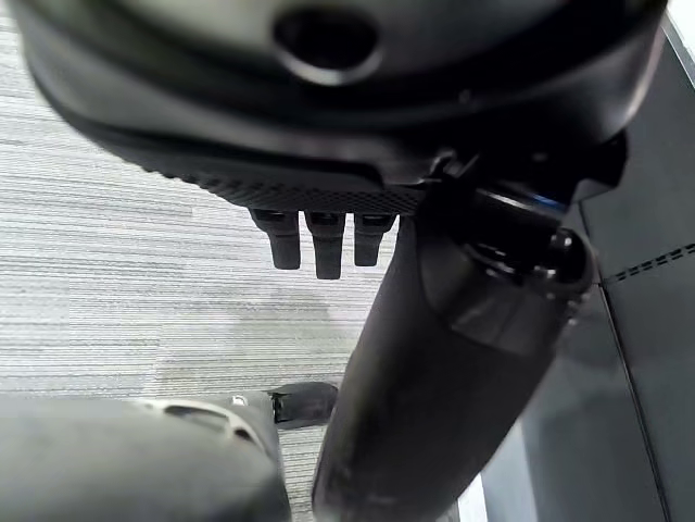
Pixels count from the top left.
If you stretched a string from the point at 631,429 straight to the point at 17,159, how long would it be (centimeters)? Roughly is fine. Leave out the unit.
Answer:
108
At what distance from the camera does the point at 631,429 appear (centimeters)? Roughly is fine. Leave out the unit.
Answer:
49
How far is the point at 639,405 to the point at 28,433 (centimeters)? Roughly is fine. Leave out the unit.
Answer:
68
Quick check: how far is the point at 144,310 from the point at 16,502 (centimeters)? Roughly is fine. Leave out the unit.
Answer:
48
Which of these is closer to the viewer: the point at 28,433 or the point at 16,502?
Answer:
point at 16,502
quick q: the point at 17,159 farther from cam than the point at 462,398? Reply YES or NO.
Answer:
YES.
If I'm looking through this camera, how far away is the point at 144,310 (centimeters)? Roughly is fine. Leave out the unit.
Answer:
54
